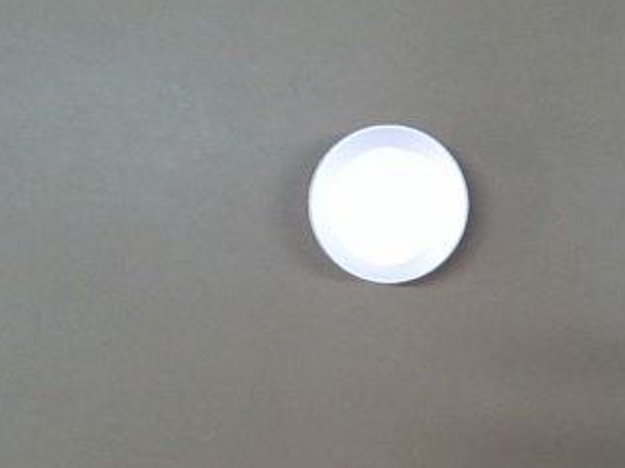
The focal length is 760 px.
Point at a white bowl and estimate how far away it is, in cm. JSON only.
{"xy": [386, 187], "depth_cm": 61.9}
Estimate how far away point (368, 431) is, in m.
0.652
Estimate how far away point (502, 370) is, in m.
0.647
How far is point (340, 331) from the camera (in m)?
0.640
